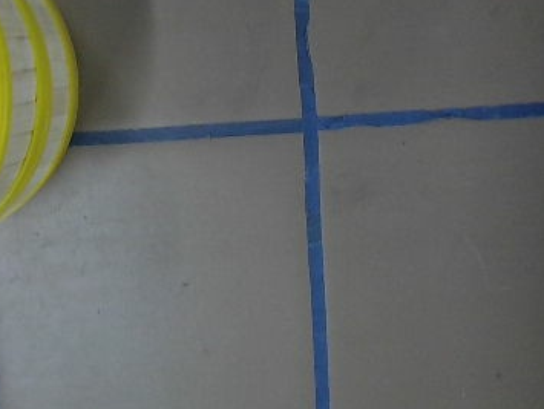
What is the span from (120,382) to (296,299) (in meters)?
0.144

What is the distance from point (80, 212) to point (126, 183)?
40mm

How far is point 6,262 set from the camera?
0.505 metres

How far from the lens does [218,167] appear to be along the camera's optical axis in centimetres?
48.5

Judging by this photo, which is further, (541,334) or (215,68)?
(541,334)

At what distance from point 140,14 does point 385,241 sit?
0.226 meters

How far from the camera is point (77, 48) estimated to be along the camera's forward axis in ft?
1.545

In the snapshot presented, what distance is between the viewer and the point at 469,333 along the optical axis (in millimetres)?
503

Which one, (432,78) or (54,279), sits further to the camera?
(54,279)

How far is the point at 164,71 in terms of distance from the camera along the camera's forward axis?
0.472m

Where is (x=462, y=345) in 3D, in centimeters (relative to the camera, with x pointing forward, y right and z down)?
(50.5, 13.3, 9.9)

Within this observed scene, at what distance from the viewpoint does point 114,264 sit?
0.502m

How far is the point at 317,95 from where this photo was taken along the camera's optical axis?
1.550ft

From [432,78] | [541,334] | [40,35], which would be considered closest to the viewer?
[40,35]

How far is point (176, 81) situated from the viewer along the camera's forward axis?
18.64 inches

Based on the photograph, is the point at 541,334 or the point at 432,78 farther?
the point at 541,334

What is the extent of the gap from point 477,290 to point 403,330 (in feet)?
0.190

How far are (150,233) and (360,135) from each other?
161 mm

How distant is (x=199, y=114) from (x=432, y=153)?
15.9cm

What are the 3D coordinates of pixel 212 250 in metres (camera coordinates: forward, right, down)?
(0.498, -0.042, 0.032)

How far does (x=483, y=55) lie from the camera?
46.3 centimetres

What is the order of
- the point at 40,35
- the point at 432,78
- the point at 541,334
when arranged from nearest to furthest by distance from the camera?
the point at 40,35
the point at 432,78
the point at 541,334

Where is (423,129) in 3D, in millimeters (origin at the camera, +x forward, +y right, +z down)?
(474, 101, -50)
